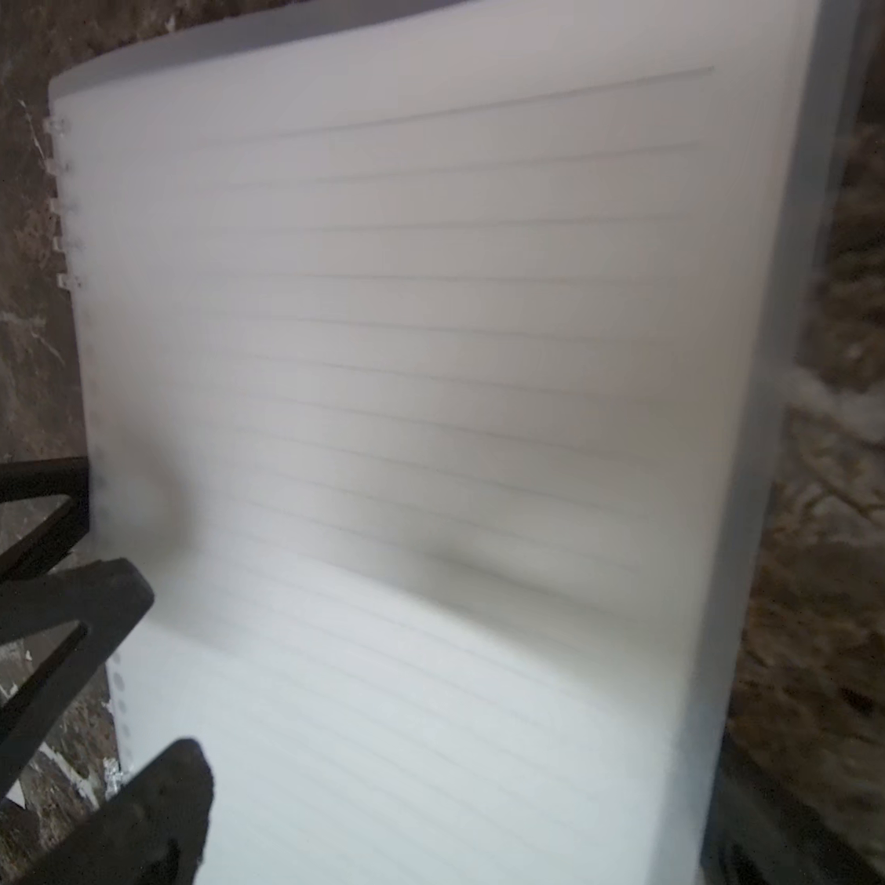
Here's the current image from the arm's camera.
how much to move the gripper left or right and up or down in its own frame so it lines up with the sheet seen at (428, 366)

The gripper should go 0.4 centimeters to the left and 5.6 centimeters up.

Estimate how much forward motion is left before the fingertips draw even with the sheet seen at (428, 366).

Close to 4.4 centimeters.

